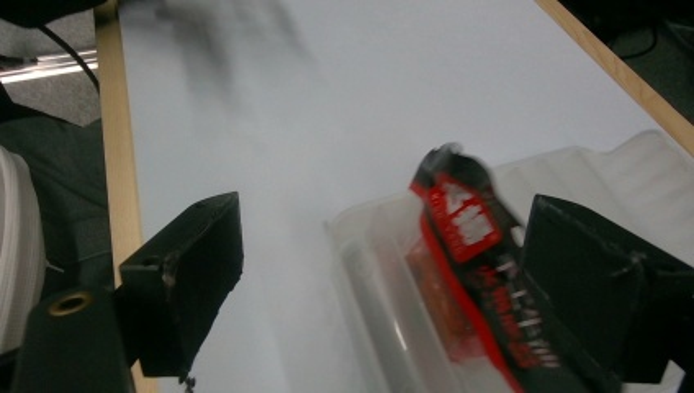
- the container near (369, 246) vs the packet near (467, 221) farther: the container
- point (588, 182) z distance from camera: 0.249m
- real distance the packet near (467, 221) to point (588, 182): 0.143m
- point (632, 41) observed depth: 1.417m
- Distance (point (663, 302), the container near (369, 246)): 0.222m
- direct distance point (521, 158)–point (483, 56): 0.142m
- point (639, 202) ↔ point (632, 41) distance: 1.626m
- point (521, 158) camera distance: 0.332m
